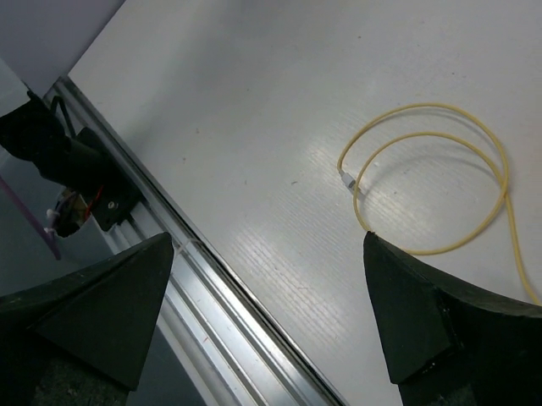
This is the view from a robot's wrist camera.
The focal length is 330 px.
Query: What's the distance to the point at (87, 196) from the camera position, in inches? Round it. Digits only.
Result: 18
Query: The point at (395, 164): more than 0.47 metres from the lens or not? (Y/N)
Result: N
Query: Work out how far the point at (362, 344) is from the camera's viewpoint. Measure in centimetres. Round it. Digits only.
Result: 27
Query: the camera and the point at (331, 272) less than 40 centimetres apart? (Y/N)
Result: Y
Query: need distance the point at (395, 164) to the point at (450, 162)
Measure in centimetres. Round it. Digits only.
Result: 5
